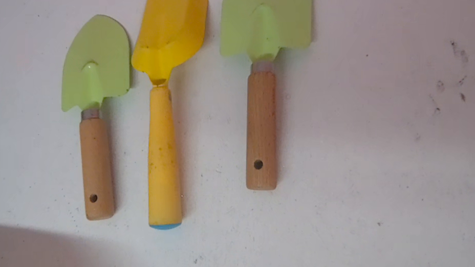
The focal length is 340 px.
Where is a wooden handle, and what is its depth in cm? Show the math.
Position in the image: (262, 83)
Opposite edges: (261, 71), (261, 189)
Size in the image = 189 − 71 = 118 px
Real size ≈ 8.0 cm
Distance = focal length × real size ÷ size in the image = 340 × 8.0 ÷ 118 = 23.1 cm
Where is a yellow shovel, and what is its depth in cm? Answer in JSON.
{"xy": [173, 23], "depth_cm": 28.4}
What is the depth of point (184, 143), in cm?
28.7
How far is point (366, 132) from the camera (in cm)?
24.3
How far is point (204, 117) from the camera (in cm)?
28.5
